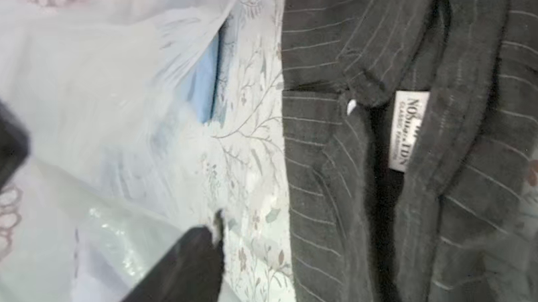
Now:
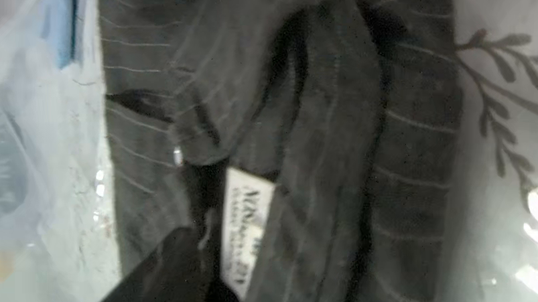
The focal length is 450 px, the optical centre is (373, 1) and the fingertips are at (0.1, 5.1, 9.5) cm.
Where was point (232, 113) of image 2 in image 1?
[396, 60]
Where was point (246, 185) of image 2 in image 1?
[409, 98]
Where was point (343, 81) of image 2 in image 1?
[480, 4]
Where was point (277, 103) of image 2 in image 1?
[432, 40]
